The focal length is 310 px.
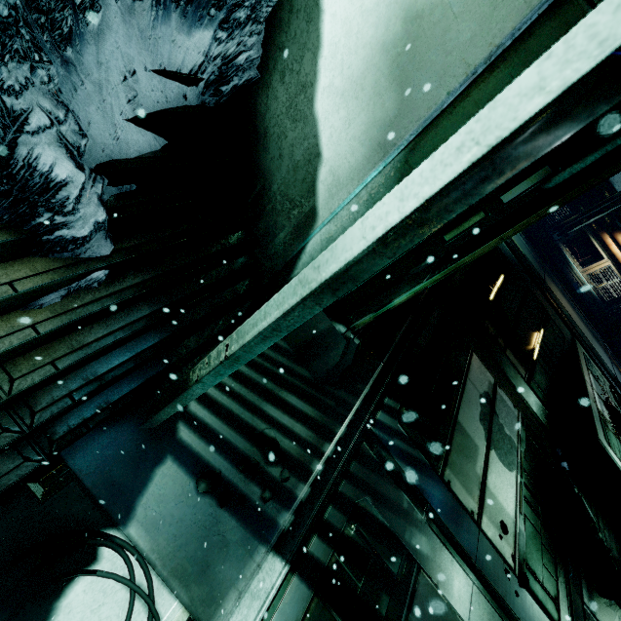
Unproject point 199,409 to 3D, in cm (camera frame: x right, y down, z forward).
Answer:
(-78, 69, 218)

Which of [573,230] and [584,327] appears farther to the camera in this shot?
[573,230]

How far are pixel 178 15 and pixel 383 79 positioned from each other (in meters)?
1.05

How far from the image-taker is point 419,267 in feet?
6.72

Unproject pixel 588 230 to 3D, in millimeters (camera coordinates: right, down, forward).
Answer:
(10060, -2898, 11277)

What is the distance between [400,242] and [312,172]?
1.69 meters

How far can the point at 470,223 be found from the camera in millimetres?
1843

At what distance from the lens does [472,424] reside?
4.28m

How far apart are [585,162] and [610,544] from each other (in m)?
7.19

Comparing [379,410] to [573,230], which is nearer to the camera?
[379,410]

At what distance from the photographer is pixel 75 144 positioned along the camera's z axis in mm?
1261

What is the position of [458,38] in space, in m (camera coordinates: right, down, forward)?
(0.69, -1.26, 1.44)

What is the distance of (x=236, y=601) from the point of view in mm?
1829

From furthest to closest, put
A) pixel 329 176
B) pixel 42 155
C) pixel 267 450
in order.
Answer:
pixel 267 450, pixel 329 176, pixel 42 155

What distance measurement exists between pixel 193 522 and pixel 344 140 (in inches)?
97.5

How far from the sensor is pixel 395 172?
1832 millimetres

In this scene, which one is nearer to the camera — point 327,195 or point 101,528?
point 101,528

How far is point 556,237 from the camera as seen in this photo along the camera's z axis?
37.3ft

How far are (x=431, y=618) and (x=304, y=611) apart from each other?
4.23 feet

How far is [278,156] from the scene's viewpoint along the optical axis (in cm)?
218

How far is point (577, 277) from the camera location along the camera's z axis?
11070 millimetres

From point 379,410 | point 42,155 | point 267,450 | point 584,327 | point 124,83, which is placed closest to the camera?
point 42,155

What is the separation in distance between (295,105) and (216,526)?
268 centimetres
